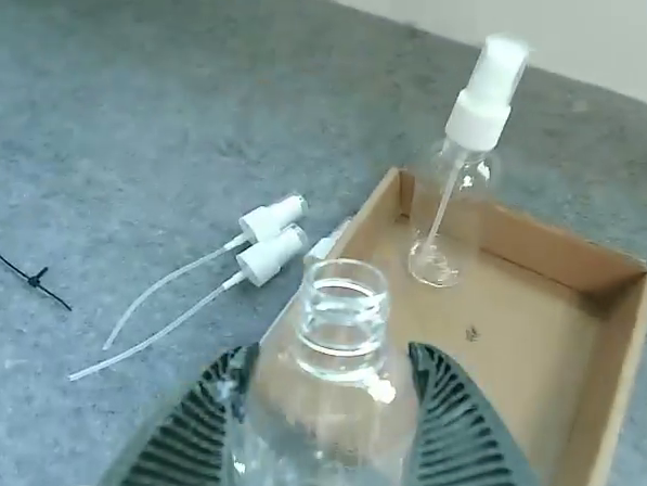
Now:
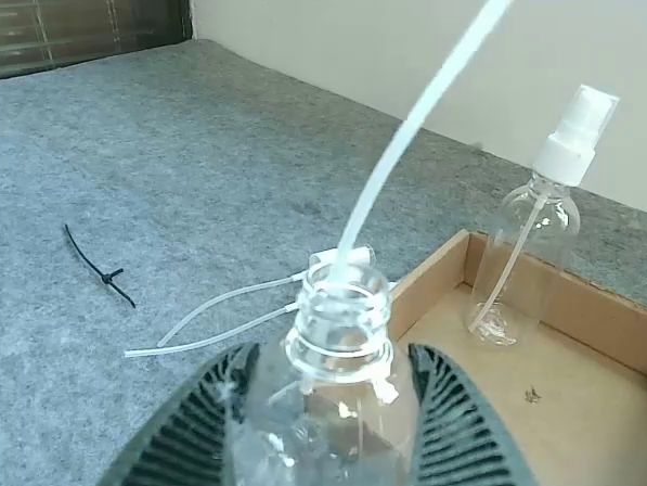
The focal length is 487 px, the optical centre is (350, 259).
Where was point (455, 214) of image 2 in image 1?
[390, 124]
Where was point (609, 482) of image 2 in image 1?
[542, 409]
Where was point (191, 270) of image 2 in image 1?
[119, 252]
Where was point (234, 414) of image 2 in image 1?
on the gripper
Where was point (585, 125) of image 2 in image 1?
[497, 83]
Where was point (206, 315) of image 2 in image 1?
[146, 304]
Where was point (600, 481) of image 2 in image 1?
[534, 409]
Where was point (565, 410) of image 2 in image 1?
[503, 343]
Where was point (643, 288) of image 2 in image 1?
[584, 185]
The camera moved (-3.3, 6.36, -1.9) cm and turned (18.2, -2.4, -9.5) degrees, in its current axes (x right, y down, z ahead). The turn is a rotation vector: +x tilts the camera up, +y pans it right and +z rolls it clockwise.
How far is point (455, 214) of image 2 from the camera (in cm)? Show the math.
Match in image 1: (390, 124)
Lens distortion: small
With the camera's turn undone = (390, 124) rotated by (-18.2, 2.4, 9.5) degrees = (418, 291)
Disparity in y = 291 − 214 = 77 px
Pixels from centre = 291 − 259 = 32 px
Depth = (focal length × move down − pixels from centre × move ahead) / disparity = (487 × 6.36 − 32 × (-1.9)) / 77 = (3097.32 − (-60.8)) / 77 = 3158.12 / 77 = 41.0 cm
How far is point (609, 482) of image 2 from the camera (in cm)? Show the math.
Match in image 1: (542, 409)
Lens distortion: small
With the camera's turn undone = (542, 409) rotated by (-18.2, 2.4, 9.5) degrees = (557, 650)
Disparity in y = 650 − 482 = 168 px
Pixels from centre = 650 − 259 = 391 px
Depth = (focal length × move down − pixels from centre × move ahead) / disparity = (487 × 6.36 − 391 × (-1.9)) / 168 = (3097.32 − (-742.9)) / 168 = 3840.22 / 168 = 22.9 cm
